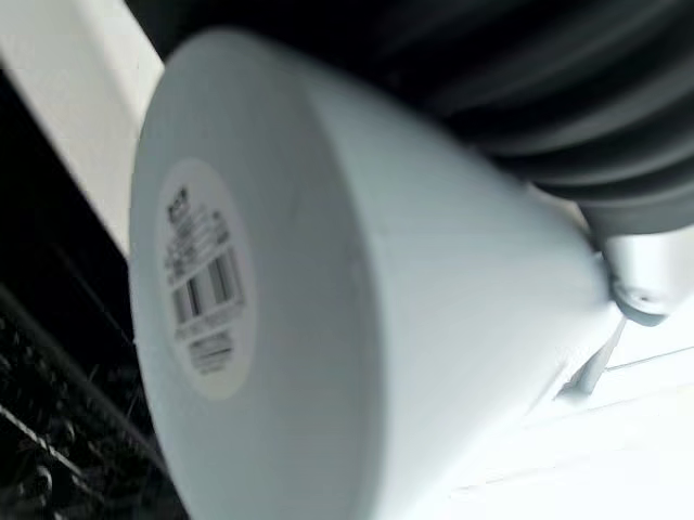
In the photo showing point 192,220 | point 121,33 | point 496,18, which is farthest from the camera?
point 121,33

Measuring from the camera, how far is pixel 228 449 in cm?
7.0

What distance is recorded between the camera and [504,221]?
6.6 centimetres

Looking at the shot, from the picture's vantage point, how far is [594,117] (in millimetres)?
53

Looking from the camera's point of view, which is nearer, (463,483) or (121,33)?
(463,483)

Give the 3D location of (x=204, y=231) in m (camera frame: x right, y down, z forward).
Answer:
(-0.030, -0.009, 0.069)

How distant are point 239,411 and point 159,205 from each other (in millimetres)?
50

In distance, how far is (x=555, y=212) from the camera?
7.9 cm

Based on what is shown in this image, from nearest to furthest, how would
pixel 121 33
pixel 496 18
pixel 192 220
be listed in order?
1. pixel 496 18
2. pixel 192 220
3. pixel 121 33

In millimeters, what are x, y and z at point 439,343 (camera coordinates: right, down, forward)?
(13, 10, 53)

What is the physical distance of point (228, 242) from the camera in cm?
6.4

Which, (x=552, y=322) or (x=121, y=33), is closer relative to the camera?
(x=552, y=322)

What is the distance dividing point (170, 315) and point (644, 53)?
100 mm

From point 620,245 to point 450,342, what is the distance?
0.188ft

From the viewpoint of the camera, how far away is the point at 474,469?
67 millimetres

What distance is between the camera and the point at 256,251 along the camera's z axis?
0.060m

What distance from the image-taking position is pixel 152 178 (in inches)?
3.12

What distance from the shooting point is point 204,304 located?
7.2 cm

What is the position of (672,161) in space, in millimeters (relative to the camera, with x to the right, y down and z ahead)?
(54, -20, 57)

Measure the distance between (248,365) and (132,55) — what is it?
0.162 m

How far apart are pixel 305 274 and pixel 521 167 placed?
47 millimetres

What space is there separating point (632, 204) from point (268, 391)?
0.257 ft
